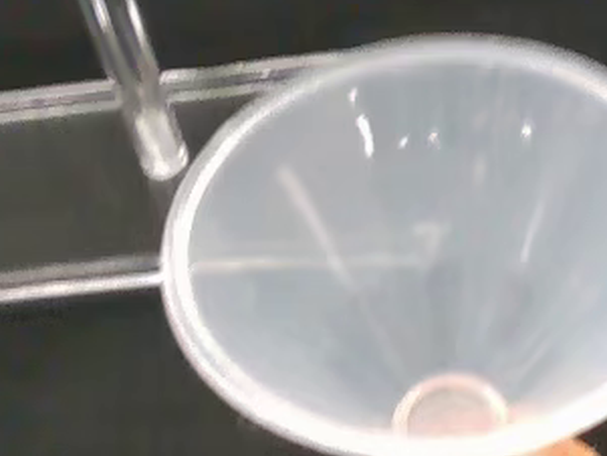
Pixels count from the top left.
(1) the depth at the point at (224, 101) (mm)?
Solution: 447
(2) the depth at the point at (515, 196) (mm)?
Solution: 230
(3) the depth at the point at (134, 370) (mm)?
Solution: 388
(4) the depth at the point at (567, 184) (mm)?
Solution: 224
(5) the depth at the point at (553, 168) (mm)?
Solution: 226
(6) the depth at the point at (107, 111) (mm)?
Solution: 453
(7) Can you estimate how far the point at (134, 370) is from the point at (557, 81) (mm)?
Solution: 205
